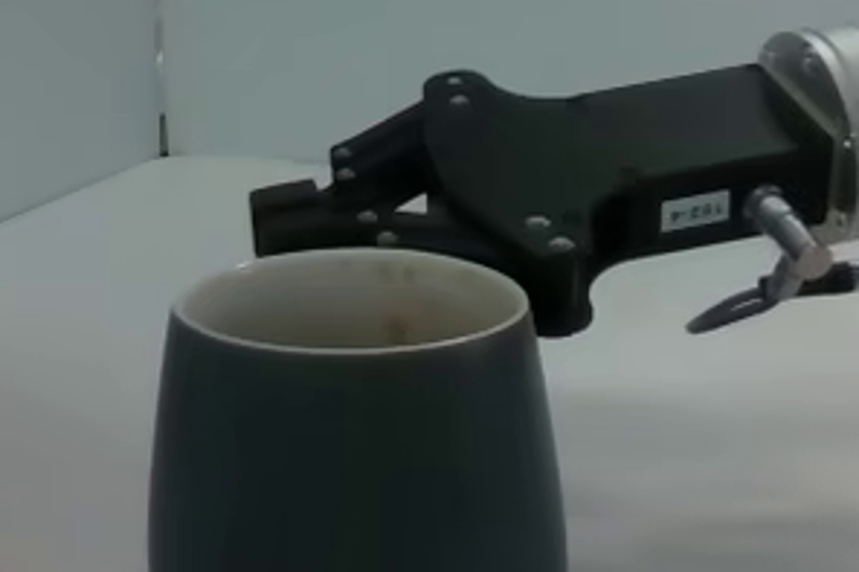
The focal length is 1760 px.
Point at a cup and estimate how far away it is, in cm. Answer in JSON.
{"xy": [358, 550], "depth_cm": 35.8}
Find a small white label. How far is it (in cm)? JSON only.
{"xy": [695, 210], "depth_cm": 43.9}
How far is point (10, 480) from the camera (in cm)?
52.9
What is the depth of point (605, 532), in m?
0.473
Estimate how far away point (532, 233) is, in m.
0.421
